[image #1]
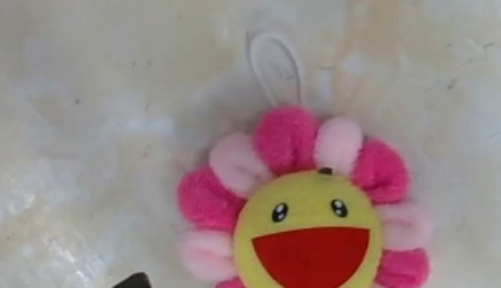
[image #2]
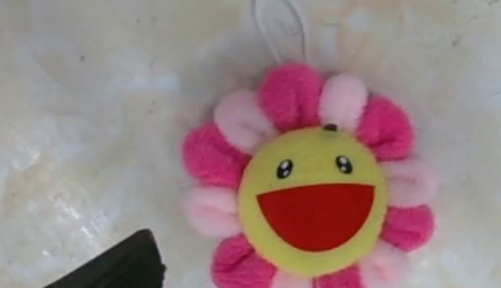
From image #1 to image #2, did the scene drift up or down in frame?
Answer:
Up.
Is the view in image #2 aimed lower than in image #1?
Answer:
Yes.
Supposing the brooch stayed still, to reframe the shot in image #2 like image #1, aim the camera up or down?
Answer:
Up.
